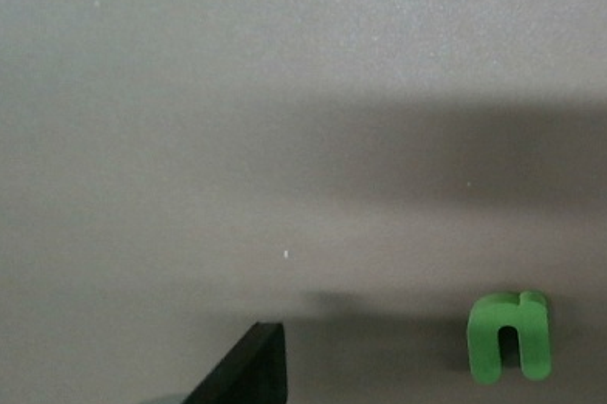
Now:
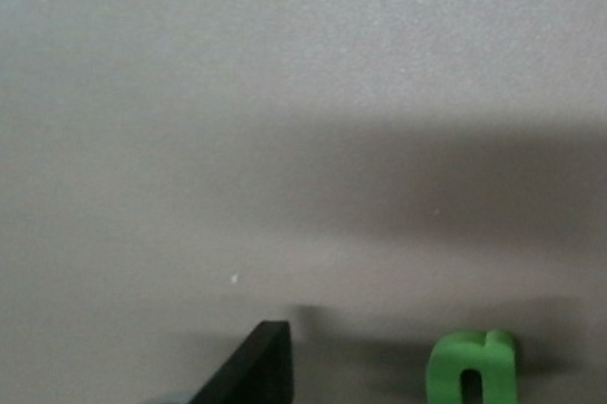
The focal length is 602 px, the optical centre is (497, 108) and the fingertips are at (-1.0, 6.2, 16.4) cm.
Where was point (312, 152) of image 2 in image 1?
[351, 134]
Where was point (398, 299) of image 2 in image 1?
[437, 266]
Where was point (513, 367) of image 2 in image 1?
[546, 323]
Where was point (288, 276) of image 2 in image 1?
[335, 250]
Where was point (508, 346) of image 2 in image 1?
[541, 304]
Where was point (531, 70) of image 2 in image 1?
[551, 48]
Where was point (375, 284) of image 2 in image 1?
[414, 253]
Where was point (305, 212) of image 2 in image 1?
[347, 191]
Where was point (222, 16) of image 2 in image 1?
[261, 11]
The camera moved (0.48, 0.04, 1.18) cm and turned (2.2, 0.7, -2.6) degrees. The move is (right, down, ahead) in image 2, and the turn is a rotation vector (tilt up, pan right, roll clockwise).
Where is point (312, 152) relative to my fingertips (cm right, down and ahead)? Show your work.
Same point in image 1: (351, 134)
Lens distortion: small
Without the rotation = (351, 134) rotated by (-2.2, -0.7, 2.6) degrees = (341, 150)
Parallax in x = 341 - 312 = 29 px
Pixels from centre = 341 - 497 = -156 px
Depth = (focal length * move right - pixels from centre * move ahead) / parallax = (602 * 0.48 - (-156) * 1.18) / 29 = (288.96 - (-184.08)) / 29 = 473.04 / 29 = 16.3 cm
Right of the camera = (x - centre x) * depth / focal length = (312 - 497) * 16.3 / 602 = -5.0 cm
Down from the camera = (y - centre y) * depth / focal length = (152 - 108) * 16.3 / 602 = 1.2 cm
From the fingertips = (right, down, depth) - fingertips = (-5.0, 1.2, 16.3) - (-1.0, 6.2, 16.4) = (-4.0, -5.0, -0.1) cm
Would the fingertips close on that exact spot? no
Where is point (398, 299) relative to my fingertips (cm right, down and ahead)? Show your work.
Same point in image 1: (437, 266)
Lens distortion: small
Without the rotation = (437, 266) rotated by (-2.2, -0.7, 2.6) degrees = (421, 288)
Parallax in x = 421 - 398 = 23 px
Pixels from centre = 421 - 497 = -76 px
Depth = (focal length * move right - pixels from centre * move ahead) / parallax = (602 * 0.48 - (-76) * 1.18) / 23 = (288.96 - (-89.68)) / 23 = 378.64 / 23 = 16.5 cm
Right of the camera = (x - centre x) * depth / focal length = (398 - 497) * 16.5 / 602 = -2.7 cm
Down from the camera = (y - centre y) * depth / focal length = (299 - 108) * 16.5 / 602 = 5.2 cm
From the fingertips = (right, down, depth) - fingertips = (-2.7, 5.2, 16.5) - (-1.0, 6.2, 16.4) = (-1.7, -1.0, 0.1) cm
Would the fingertips close on that exact spot? yes
